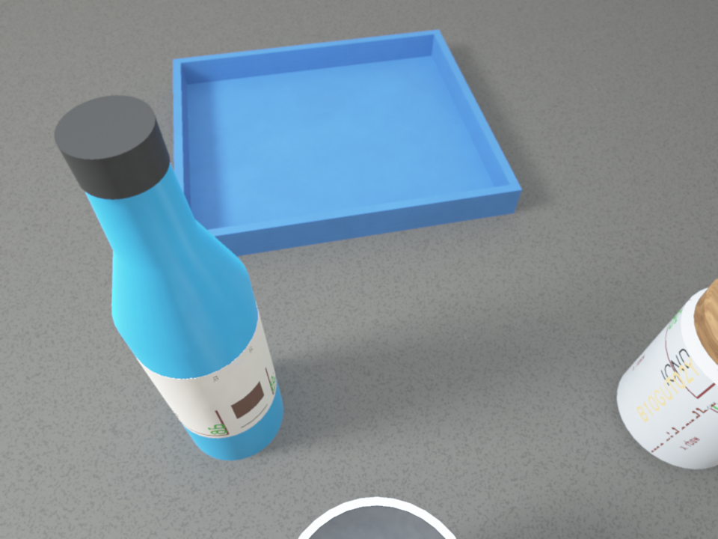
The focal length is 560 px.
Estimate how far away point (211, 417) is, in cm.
28.4
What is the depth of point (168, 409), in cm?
35.9
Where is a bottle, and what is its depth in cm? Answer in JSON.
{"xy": [174, 281], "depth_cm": 21.1}
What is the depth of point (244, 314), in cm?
24.2
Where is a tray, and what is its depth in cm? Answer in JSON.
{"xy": [333, 142], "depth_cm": 50.6}
